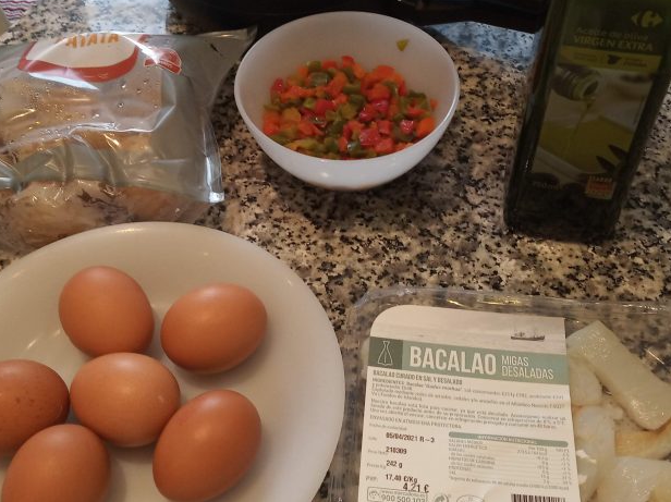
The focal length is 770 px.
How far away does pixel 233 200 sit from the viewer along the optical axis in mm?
733

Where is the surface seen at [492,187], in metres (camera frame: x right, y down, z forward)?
(0.15, -0.06, 0.74)

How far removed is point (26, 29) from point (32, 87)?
0.22 m

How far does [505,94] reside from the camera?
82cm

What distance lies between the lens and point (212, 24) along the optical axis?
0.82 metres

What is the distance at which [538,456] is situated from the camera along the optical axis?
54 centimetres

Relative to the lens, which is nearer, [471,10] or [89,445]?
[89,445]

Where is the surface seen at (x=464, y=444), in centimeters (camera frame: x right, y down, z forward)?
(9, 14, 55)

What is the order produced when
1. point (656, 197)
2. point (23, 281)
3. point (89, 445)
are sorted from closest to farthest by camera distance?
point (89, 445)
point (23, 281)
point (656, 197)

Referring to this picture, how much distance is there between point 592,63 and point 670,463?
281mm

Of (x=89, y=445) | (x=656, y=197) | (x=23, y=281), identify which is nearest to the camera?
(x=89, y=445)

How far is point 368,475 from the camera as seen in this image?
0.53m

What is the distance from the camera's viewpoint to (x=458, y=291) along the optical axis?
0.64 metres

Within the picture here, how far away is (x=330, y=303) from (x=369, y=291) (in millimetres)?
35

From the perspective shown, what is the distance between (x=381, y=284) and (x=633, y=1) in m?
0.30

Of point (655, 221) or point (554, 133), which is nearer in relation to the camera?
point (554, 133)

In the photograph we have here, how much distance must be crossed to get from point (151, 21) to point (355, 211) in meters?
0.37

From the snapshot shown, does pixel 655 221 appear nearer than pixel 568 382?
No

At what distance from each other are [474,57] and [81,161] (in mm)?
447

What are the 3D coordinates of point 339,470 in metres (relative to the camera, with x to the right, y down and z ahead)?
(0.00, 0.15, 0.54)

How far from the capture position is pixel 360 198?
2.41 feet

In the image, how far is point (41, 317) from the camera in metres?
0.62

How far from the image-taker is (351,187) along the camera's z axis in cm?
70
